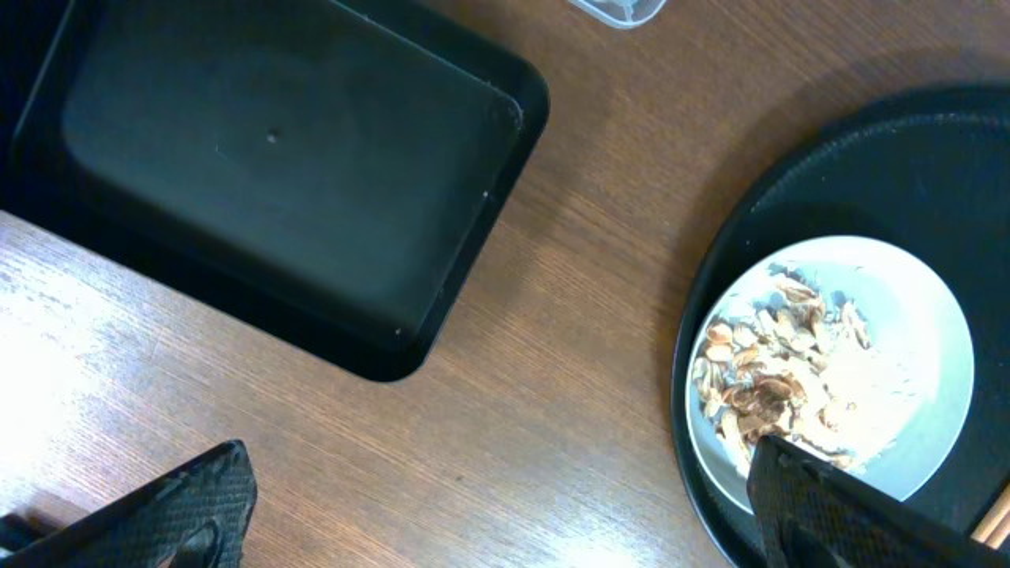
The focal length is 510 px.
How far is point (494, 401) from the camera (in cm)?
32.3
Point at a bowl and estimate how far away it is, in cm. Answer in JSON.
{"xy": [857, 269], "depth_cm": 32.2}
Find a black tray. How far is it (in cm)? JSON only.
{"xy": [272, 147], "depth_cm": 29.2}
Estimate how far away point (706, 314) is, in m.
0.320
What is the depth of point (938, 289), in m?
0.312
